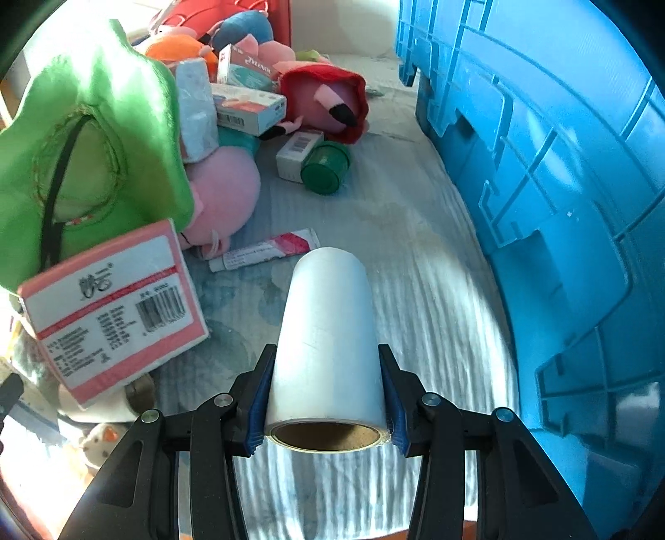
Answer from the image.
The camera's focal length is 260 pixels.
Comparing how far the counter at x=416, y=258 and the white roll at x=328, y=332 are from the camera, the farther is the counter.
Of the surface at x=454, y=174 and the surface at x=337, y=479, the one farther from the camera is the surface at x=454, y=174.
By my estimate, the surface at x=330, y=287 is 119 millimetres from the camera.
Comparing the surface at x=278, y=262 and the surface at x=430, y=163, the smaller distance from the camera belongs to the surface at x=278, y=262.
As the crow flies, the counter at x=416, y=258 to the surface at x=330, y=287 is 130 millimetres.
From the lens, the surface at x=523, y=388 is about 160 millimetres away.
The surface at x=279, y=188 sits 249 millimetres from the camera.
